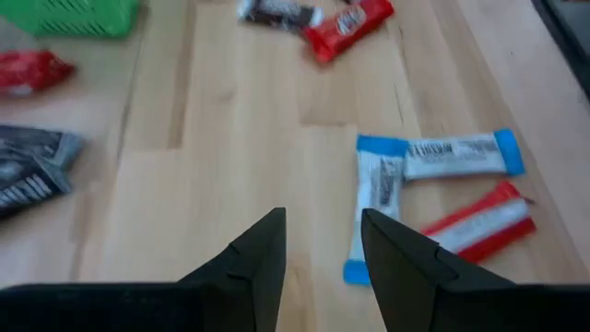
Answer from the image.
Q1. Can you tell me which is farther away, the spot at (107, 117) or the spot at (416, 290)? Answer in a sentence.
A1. Given the spot at (107, 117) and the spot at (416, 290), the farther one from the lens is the spot at (107, 117).

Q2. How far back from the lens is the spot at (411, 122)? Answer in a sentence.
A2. The spot at (411, 122) appears at a camera distance of 22.6 cm.

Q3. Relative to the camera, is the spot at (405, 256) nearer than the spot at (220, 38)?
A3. yes

